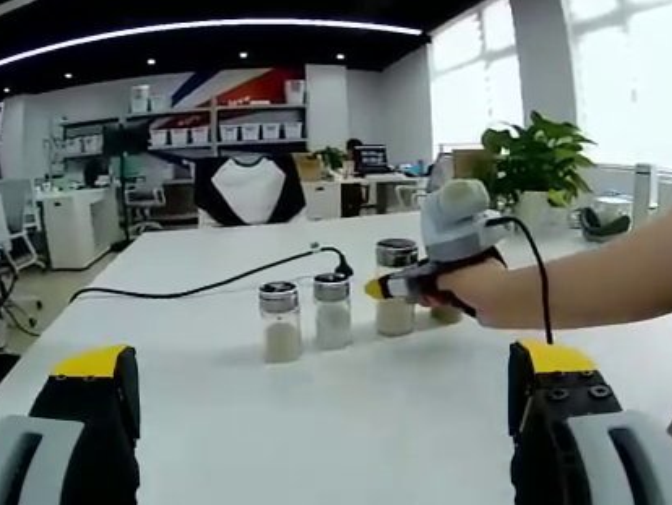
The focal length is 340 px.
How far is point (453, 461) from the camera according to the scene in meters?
0.229

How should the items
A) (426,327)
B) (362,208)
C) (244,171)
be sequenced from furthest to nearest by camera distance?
(362,208) > (244,171) > (426,327)

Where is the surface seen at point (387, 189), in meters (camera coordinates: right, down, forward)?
(0.595, -0.725, 3.869)

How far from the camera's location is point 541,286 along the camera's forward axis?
0.814 ft

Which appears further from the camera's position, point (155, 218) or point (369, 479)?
point (155, 218)

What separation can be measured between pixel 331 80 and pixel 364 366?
17.775 ft

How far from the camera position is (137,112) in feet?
13.761

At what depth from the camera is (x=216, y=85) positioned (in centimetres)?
472.1

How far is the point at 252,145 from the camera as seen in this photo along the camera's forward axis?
4.839 m

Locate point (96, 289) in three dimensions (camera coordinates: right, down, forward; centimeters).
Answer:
(-46.1, 9.2, 54.4)

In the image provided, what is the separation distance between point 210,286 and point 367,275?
302 millimetres

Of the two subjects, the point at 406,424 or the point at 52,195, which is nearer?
the point at 406,424

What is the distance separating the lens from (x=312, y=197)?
297.0 centimetres

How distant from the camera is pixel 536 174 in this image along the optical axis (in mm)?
843

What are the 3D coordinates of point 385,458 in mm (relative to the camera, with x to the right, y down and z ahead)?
(41, 173, 243)

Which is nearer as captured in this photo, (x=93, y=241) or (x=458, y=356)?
(x=458, y=356)

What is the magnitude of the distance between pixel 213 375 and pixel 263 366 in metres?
0.060

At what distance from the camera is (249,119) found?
480.7cm

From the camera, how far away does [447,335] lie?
0.432 metres

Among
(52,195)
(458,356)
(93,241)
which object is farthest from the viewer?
(93,241)

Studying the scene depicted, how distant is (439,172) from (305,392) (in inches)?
112.31

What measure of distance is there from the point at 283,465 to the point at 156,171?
535.2 centimetres

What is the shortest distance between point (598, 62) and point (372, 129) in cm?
406.7
